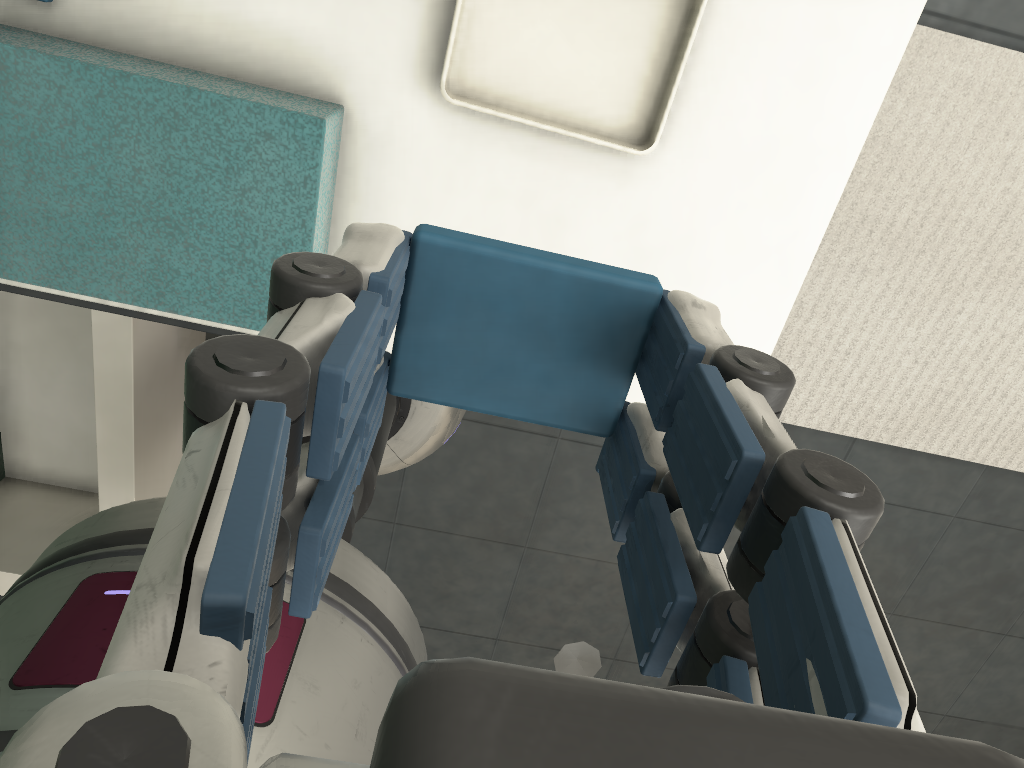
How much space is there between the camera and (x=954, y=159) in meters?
1.271

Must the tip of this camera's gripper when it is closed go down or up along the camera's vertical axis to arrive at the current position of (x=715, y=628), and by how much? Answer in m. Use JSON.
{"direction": "down", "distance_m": 0.033}

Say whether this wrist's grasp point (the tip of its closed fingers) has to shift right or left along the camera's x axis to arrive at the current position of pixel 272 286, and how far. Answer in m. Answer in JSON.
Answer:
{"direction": "left", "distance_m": 0.039}

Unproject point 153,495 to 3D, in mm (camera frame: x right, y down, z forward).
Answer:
(-535, 166, 1120)

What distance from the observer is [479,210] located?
47.6 centimetres

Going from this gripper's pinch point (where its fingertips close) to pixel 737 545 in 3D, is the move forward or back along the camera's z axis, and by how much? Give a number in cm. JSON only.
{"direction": "back", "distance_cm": 3.9}

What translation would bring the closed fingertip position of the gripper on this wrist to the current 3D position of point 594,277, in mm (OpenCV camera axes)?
(16, -25, 1)

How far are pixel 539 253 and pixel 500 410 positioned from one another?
0.036 metres

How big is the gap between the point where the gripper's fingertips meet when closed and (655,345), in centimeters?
3.1

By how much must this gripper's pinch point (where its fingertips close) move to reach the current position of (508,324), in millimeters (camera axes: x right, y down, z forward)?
(-1, -16, 5)

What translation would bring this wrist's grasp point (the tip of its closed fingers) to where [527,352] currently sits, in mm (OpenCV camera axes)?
(3, -10, 8)

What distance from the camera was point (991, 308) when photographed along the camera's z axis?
1.399 meters

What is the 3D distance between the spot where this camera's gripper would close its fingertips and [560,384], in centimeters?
1.6

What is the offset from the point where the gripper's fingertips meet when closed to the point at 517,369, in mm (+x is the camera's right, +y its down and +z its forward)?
(1, -7, 10)

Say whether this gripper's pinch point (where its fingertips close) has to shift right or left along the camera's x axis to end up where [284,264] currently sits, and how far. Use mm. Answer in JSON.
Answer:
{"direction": "left", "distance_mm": 37}

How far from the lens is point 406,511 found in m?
1.656

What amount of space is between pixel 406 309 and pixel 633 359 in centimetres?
4.9

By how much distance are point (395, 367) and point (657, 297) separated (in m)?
0.057

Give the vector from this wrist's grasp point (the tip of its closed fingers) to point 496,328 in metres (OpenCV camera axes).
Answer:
(-0.003, -0.015, 0.006)

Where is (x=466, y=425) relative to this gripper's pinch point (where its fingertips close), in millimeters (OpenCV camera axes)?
(-94, 82, 1400)
